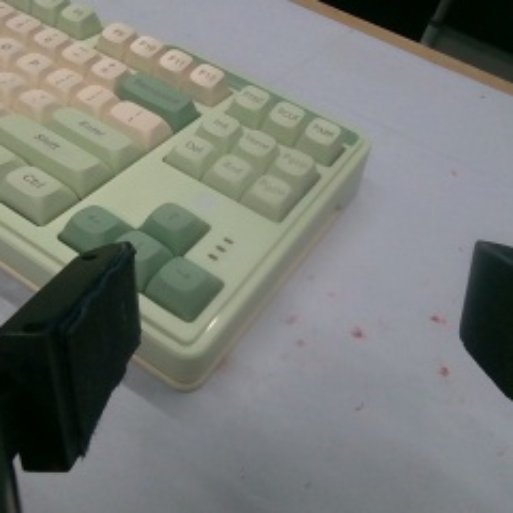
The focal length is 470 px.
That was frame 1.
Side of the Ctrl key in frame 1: left.
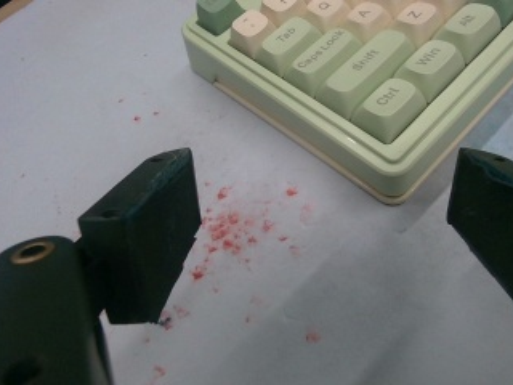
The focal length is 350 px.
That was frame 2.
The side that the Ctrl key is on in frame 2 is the right.
